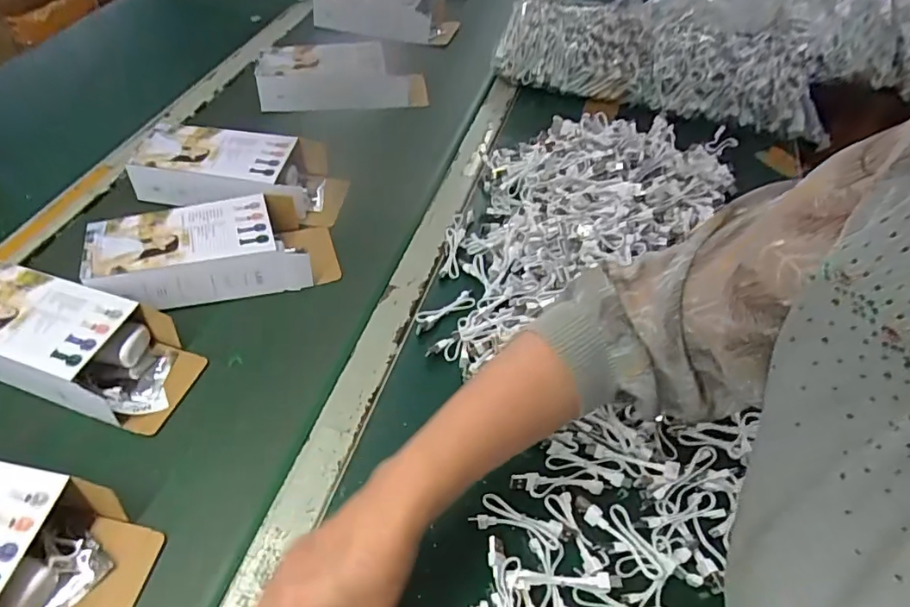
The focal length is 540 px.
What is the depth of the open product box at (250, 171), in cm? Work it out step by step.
Opposite edges: (134, 151), (345, 195)
Physical span ≈ 26.7 cm
Apparent span = √((345 - 134)² + (195 - 151)²) = 216 px
Depth = focal length × physical span / apparent span = 540 × 26.7 / 216 = 66.8 cm
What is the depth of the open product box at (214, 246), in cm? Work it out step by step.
Opposite edges: (82, 284), (313, 249)
Physical span ≈ 25.4 cm
Apparent span = √((313 - 82)² + (284 - 249)²) = 234 px
Depth = focal length × physical span / apparent span = 540 × 25.4 / 234 = 58.6 cm
